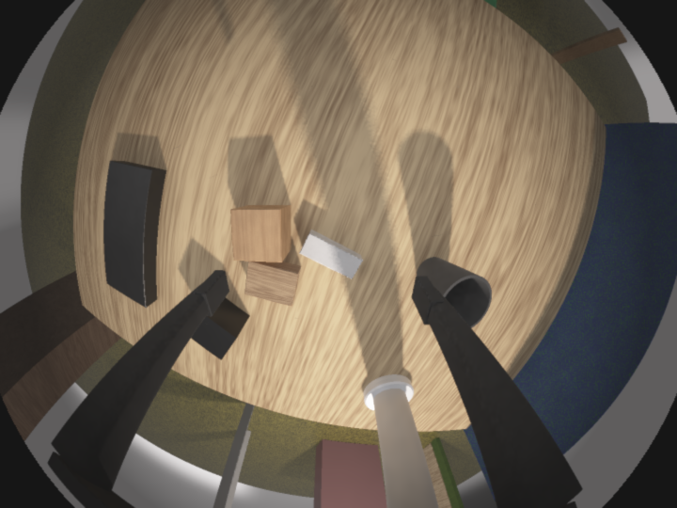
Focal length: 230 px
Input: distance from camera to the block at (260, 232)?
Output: The scene depth at the block at (260, 232) is 218 mm.
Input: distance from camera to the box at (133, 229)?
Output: The scene depth at the box at (133, 229) is 230 mm.
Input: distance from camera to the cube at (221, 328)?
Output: The scene depth at the cube at (221, 328) is 248 mm.
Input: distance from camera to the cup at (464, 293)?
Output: The scene depth at the cup at (464, 293) is 247 mm.
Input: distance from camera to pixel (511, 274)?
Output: The scene depth at pixel (511, 274) is 299 mm.
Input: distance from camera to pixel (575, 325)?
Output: The scene depth at pixel (575, 325) is 272 mm.
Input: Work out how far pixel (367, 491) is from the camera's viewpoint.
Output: From the lens, pixel (367, 491) is about 1099 mm away.
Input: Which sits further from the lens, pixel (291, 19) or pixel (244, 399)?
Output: In terms of distance to the camera, between pixel (244, 399) and pixel (291, 19) the larger belongs to pixel (244, 399).
